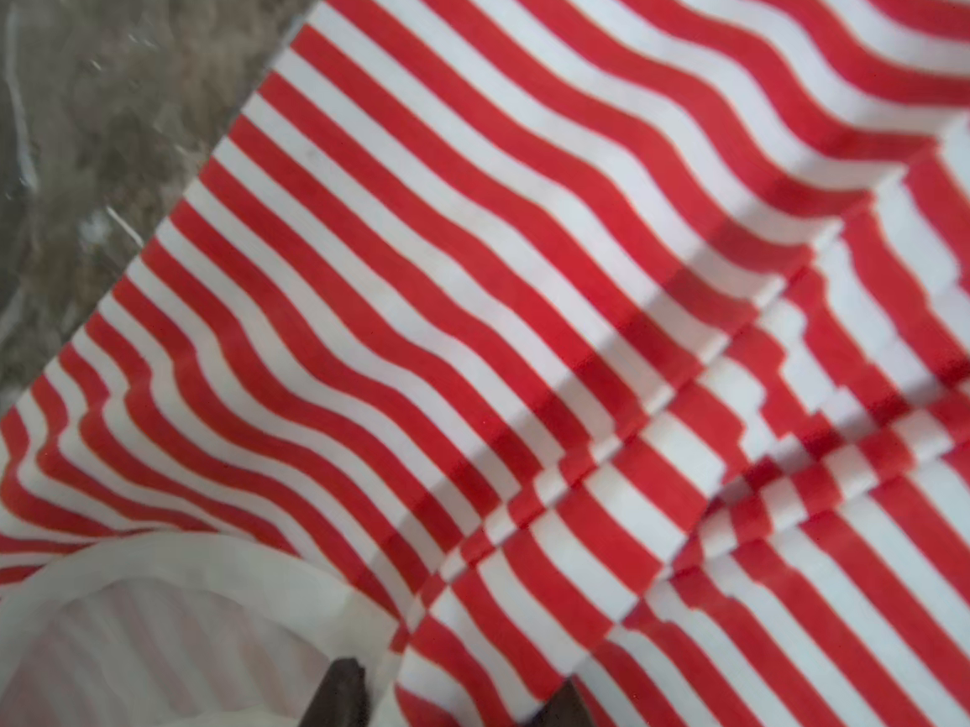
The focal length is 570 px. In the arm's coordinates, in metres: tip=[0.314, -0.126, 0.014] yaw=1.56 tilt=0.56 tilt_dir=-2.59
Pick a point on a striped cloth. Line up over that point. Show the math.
Striped cloth: at (683, 303)
Spot straight below the gripper: (439, 696)
Offset right in the picture ≈ 0.037 m
Offset up in the picture ≈ 0.060 m
Picture right, in the arm's axes = (cos(yaw), sin(yaw)) = (cos(1.56), sin(1.56)) = (0.011, 1.000)
Picture up, in the arm's axes = (-sin(yaw), cos(yaw)) = (-1.000, 0.011)
Move = offset right × picture right + offset up × picture up = 0.037 × (0.011, 1.000) + 0.060 × (-1.000, 0.011) = (-0.060, 0.038) m
Goal = tip + move = (0.314, -0.126) + (-0.060, 0.038) = (0.254, -0.088) m
Distance to move = √((-0.060)² + 0.038²) = 0.071 m
Lined up already (within 0.02 m)? 0.071 ≥ 0.02, so no
